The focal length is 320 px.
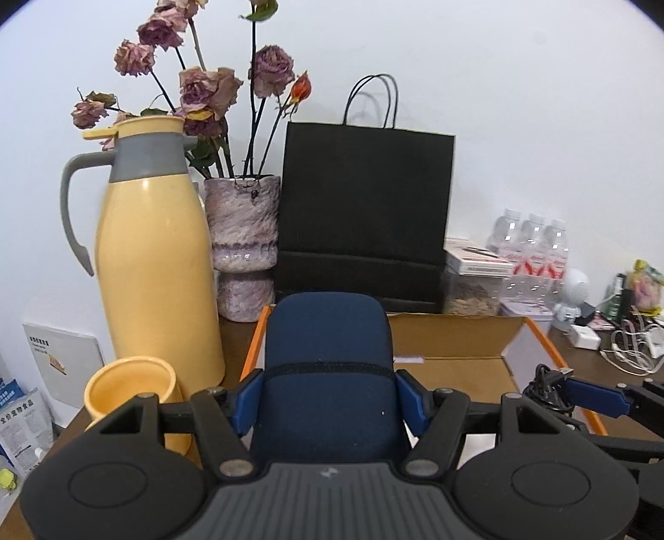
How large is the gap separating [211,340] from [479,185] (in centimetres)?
52.9

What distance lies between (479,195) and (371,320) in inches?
20.32

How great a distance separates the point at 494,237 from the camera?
1.849 feet

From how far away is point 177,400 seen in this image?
0.243m

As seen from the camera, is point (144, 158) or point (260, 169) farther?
point (260, 169)

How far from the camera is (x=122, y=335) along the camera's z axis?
0.277 m

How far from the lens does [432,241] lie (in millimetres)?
467

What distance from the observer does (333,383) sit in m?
0.117

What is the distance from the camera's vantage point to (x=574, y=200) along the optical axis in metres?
0.534

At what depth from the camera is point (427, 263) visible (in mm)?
476

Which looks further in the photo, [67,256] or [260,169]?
[67,256]

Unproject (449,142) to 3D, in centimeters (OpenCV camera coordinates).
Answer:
(17.5, -19.6, 42.7)

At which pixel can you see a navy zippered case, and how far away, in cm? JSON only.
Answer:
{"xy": [328, 377], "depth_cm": 11.9}

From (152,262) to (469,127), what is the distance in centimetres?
56.1

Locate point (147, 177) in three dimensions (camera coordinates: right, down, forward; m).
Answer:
(-0.177, -0.094, 0.260)

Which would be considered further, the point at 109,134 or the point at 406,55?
the point at 406,55

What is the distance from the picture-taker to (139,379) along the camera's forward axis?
0.872 ft

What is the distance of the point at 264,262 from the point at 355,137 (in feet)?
0.780
